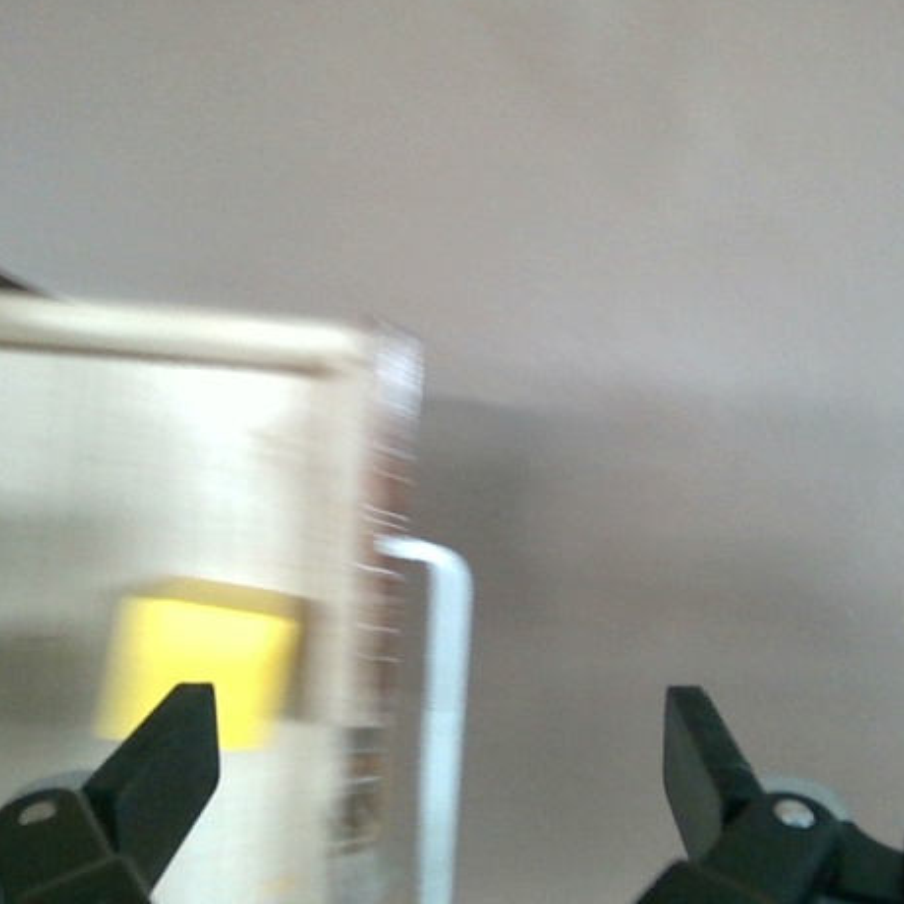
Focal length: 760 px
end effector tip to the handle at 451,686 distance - 30 cm
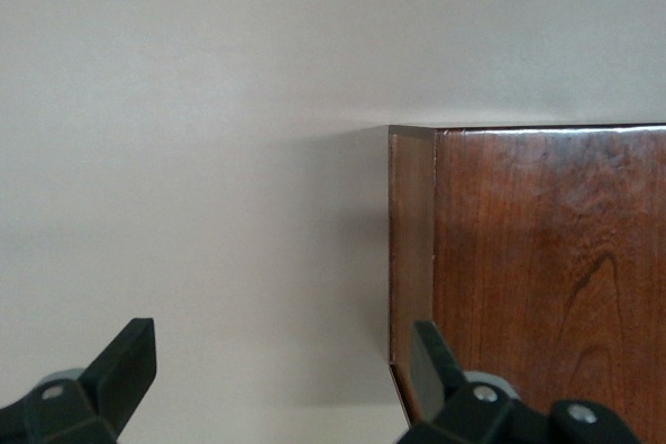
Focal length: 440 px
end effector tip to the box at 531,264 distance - 31 cm
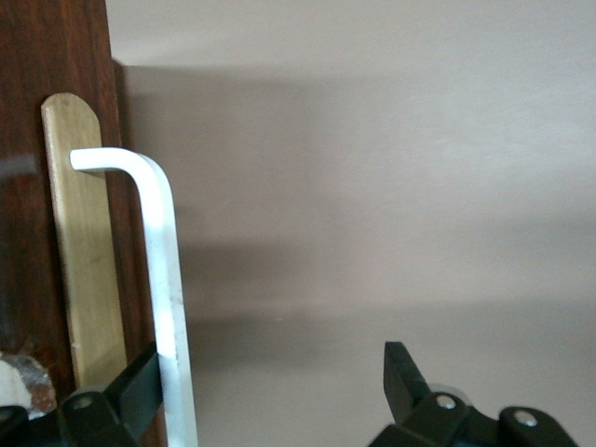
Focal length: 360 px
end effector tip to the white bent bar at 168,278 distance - 7 cm
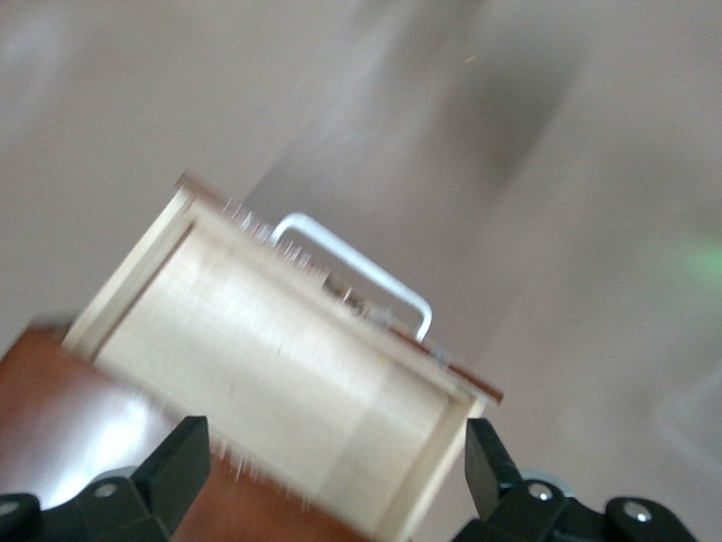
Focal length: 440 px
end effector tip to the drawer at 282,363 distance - 25 cm
